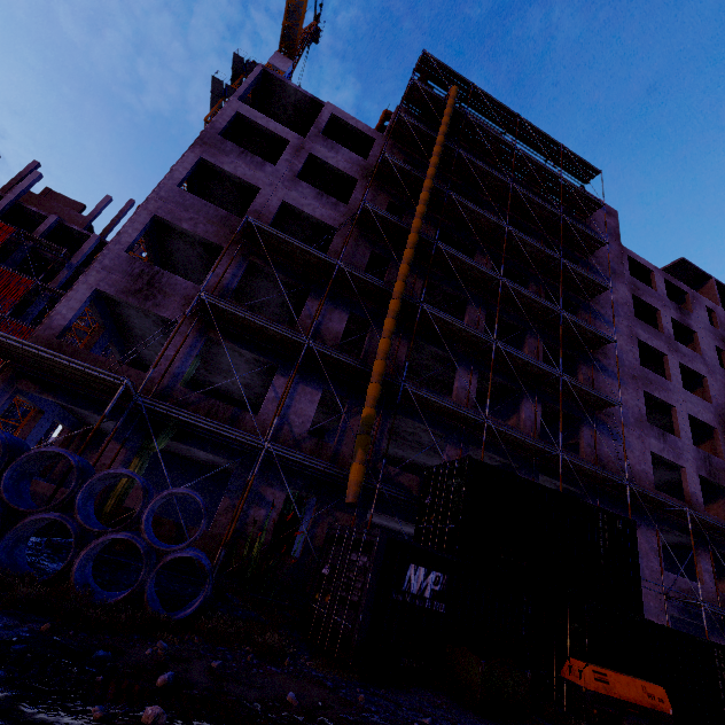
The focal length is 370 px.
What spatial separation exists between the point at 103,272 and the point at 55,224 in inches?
1333

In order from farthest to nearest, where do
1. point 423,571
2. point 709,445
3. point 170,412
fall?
1. point 709,445
2. point 170,412
3. point 423,571

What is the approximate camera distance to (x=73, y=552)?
6622 mm

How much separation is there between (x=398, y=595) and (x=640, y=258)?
108ft

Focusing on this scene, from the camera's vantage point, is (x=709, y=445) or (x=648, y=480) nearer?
(x=648, y=480)

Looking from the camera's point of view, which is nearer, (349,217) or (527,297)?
(349,217)

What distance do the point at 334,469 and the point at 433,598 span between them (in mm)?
4848

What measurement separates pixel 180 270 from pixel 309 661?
58.1 feet

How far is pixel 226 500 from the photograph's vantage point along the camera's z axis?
12.1 m

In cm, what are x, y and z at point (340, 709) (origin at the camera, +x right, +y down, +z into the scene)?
(-34, 520, 548)

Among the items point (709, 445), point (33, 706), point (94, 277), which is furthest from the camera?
point (709, 445)

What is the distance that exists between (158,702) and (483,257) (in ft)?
73.7

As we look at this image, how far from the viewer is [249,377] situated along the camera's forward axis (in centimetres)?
1788

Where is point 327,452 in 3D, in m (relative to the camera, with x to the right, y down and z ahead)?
(-1.35, 3.43, 13.95)

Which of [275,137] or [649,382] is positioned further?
[649,382]

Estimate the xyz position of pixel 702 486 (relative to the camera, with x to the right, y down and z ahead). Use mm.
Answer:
(22515, 8258, 24394)

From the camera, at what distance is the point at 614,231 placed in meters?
29.3

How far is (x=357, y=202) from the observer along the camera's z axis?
19.5 meters

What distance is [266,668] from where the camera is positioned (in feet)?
19.8

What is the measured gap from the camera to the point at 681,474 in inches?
860

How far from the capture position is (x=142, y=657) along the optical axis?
516 centimetres

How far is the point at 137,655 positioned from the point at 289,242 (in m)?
13.5

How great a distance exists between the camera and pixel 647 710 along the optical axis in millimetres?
7488
